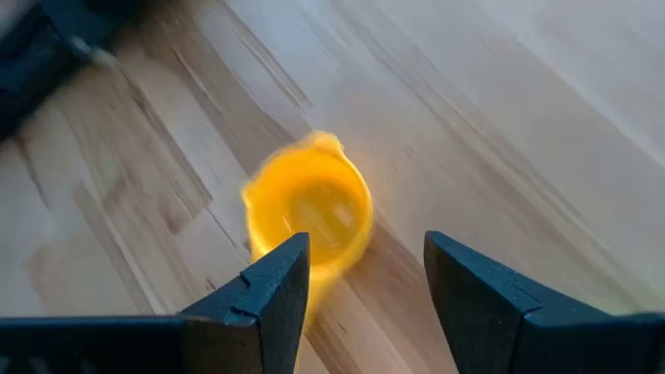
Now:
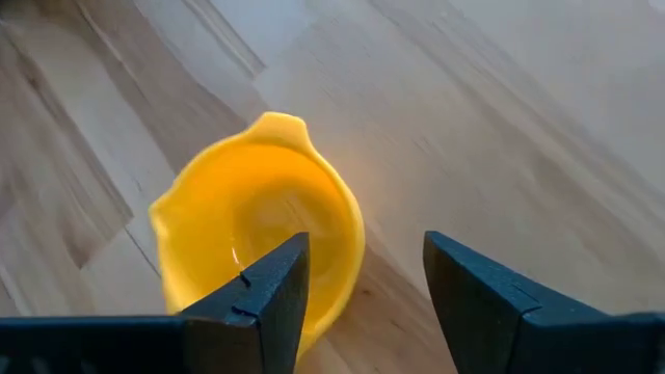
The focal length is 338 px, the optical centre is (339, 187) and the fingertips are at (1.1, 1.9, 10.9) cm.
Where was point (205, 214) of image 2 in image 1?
[272, 197]
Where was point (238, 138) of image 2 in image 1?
[298, 148]
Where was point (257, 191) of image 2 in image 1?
[306, 185]
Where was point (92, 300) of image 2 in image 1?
[183, 260]
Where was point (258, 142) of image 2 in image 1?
[309, 151]
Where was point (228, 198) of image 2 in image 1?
[287, 189]
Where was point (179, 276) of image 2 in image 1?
[259, 237]
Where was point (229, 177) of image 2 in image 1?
[288, 173]
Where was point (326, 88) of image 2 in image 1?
[349, 114]
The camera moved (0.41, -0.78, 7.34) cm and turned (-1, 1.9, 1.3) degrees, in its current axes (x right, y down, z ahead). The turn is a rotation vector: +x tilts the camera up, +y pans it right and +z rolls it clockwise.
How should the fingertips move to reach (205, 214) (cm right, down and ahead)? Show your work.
Same point in image 1: (272, 197)
Lens distortion: small
With the camera's turn undone = (272, 197) rotated by (1, -1.9, -1.3) degrees = (260, 193)
Disparity in x = 260 - 205 = 55 px
Pixels from centre = 260 - 339 = -79 px
Depth = (focal length * move right - pixels from centre * move ahead) / disparity = (338 * 0.41 - (-79) * 7.34) / 55 = (138.58 - (-579.86)) / 55 = 718.44 / 55 = 13.1 cm
Right of the camera = (x - centre x) * depth / focal length = (205 - 339) * 13.1 / 338 = -5.2 cm
Down from the camera = (y - centre y) * depth / focal length = (214 - 187) * 13.1 / 338 = 1.0 cm
From the fingertips = (right, down, depth) - fingertips = (-5.2, 1.0, 13.1) - (1.1, 1.9, 10.9) = (-6.3, -0.9, 2.2) cm
Between the fingers? no
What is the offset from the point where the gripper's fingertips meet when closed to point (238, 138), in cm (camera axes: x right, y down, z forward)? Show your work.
Same point in image 1: (298, 148)
Lens distortion: small
With the camera's turn undone = (298, 148) rotated by (1, -1.9, -1.3) degrees = (286, 143)
Disparity in x = 286 - 238 = 48 px
Pixels from centre = 286 - 339 = -53 px
Depth = (focal length * move right - pixels from centre * move ahead) / disparity = (338 * 0.41 - (-53) * 7.34) / 48 = (138.58 - (-389.02)) / 48 = 527.6 / 48 = 11.0 cm
Right of the camera = (x - centre x) * depth / focal length = (238 - 339) * 11.0 / 338 = -3.3 cm
Down from the camera = (y - centre y) * depth / focal length = (138 - 187) * 11.0 / 338 = -1.6 cm
From the fingertips = (right, down, depth) - fingertips = (-3.3, -1.6, 11.0) - (1.1, 1.9, 10.9) = (-4.4, -3.5, 0.1) cm
Between the fingers? no
